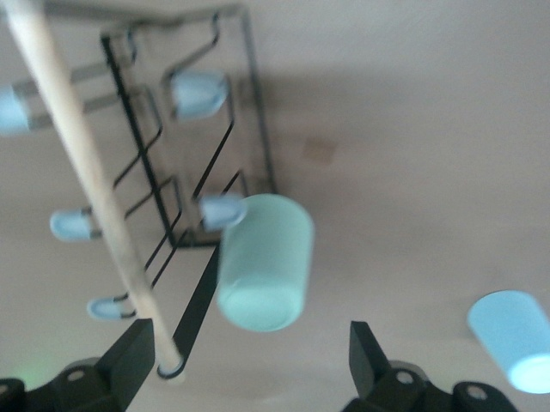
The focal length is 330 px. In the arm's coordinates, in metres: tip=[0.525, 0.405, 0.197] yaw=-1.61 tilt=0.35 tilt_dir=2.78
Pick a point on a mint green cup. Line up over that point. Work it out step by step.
Mint green cup: at (265, 262)
Where the gripper would land: (272, 245)
Offset right in the picture ≈ -0.004 m
Offset up in the picture ≈ -0.006 m
Picture right, in the arm's axes = (cos(yaw), sin(yaw)) = (cos(-1.61), sin(-1.61)) = (-0.039, -0.999)
Picture up, in the arm's axes = (-sin(yaw), cos(yaw)) = (0.999, -0.039)
Move = offset right × picture right + offset up × picture up = -0.004 × (-0.039, -0.999) + (-0.006) × (0.999, -0.039) = (-0.006, 0.004) m
Goal = tip + move = (0.525, 0.405) + (-0.006, 0.004) = (0.519, 0.409) m
Length of the move = √((-0.006)² + 0.004²) = 0.007 m
Lined up already (within 0.02 m)? 0.007 < 0.02, so yes
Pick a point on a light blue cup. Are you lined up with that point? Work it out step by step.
Light blue cup: at (514, 339)
Where the gripper would land: (272, 245)
Offset right in the picture ≈ 0.238 m
Offset up in the picture ≈ -0.146 m
Picture right, in the arm's axes = (cos(yaw), sin(yaw)) = (cos(-1.61), sin(-1.61)) = (-0.039, -0.999)
Picture up, in the arm's axes = (-sin(yaw), cos(yaw)) = (0.999, -0.039)
Move = offset right × picture right + offset up × picture up = 0.238 × (-0.039, -0.999) + (-0.146) × (0.999, -0.039) = (-0.155, -0.232) m
Goal = tip + move = (0.525, 0.405) + (-0.155, -0.232) = (0.370, 0.173) m
Length of the move = √((-0.155)² + (-0.232)²) = 0.279 m
Lined up (within 0.02 m)? 0.279 ≥ 0.02, so no
